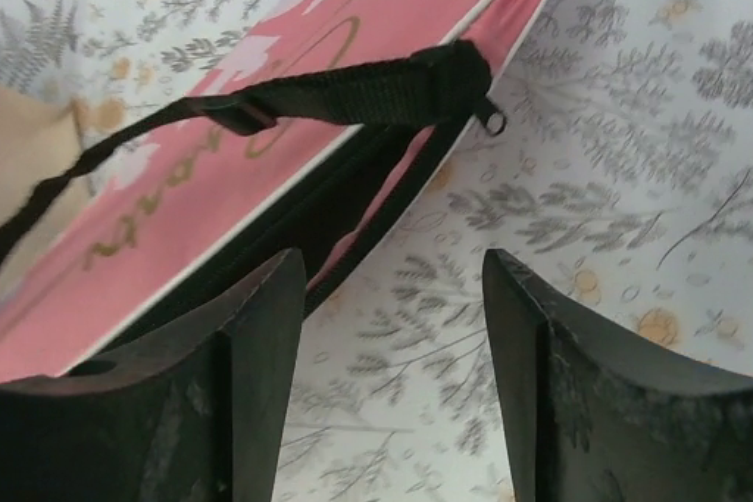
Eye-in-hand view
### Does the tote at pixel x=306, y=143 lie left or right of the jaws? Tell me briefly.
I'm going with left.

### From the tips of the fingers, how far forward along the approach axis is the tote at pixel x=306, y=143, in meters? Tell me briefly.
About 0.062 meters, forward only.

